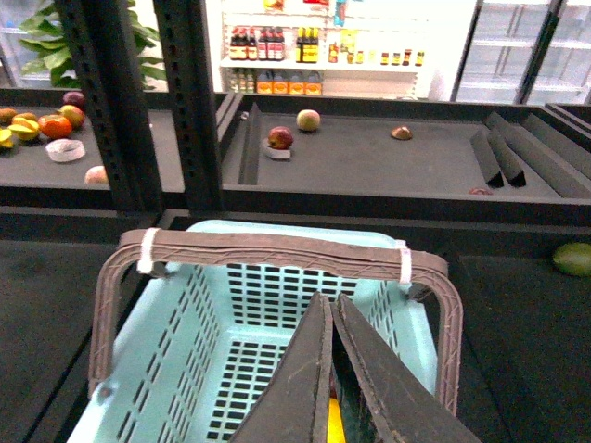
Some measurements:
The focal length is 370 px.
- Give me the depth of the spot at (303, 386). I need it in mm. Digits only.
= 66
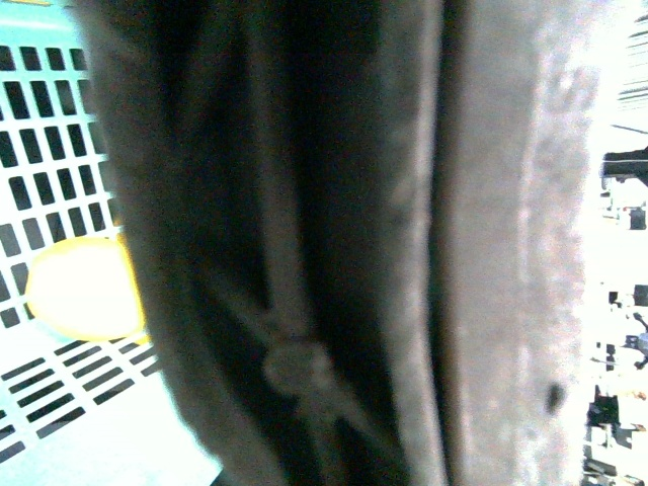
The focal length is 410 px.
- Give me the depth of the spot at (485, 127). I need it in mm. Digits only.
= 70
